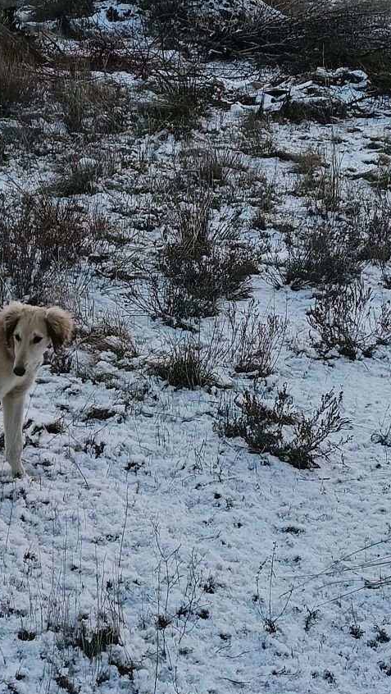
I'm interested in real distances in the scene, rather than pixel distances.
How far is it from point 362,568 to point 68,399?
2195 millimetres

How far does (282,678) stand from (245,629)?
288 millimetres

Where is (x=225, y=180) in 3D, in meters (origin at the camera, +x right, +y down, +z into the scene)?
(0.34, -2.02, 9.56)

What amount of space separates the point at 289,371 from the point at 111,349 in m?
1.30

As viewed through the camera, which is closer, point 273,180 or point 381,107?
point 273,180

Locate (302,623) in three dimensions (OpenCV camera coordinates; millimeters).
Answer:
(464, 1215, 3710)

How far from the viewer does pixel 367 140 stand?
39.9 ft

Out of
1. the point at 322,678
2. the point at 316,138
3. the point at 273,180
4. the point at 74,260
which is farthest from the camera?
the point at 316,138

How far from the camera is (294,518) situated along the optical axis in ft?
14.4

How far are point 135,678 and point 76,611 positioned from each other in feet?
1.38

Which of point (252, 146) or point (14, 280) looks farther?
point (252, 146)

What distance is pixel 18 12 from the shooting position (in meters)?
18.3

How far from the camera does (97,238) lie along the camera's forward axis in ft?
25.1

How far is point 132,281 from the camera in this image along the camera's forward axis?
6.96m

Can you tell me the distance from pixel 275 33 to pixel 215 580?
14228 millimetres

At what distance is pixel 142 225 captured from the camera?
8.14 m

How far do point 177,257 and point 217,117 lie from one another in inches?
244

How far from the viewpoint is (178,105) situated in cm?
1205

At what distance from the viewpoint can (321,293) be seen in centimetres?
702

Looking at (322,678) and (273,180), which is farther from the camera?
(273,180)

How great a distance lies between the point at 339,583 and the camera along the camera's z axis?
396 cm

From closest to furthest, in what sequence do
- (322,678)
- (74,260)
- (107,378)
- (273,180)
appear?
1. (322,678)
2. (107,378)
3. (74,260)
4. (273,180)

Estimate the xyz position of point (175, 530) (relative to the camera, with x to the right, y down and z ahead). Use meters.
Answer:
(-0.12, 0.93, 4.22)
